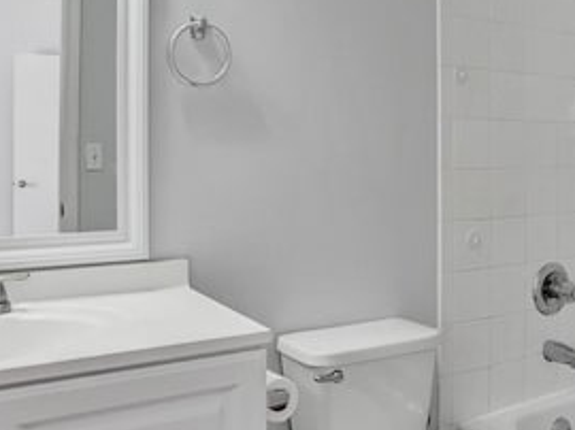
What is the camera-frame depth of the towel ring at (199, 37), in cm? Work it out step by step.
Edges: (199, 15), (199, 88)
Real size parallel to the image plane: about 18.1 cm
Size in the image = 88 - 15 = 73 px
Focal length: about 650 px
Distance from the camera = focal length * real size / size in the image = 650 * 18.1 / 73 = 161.2 cm
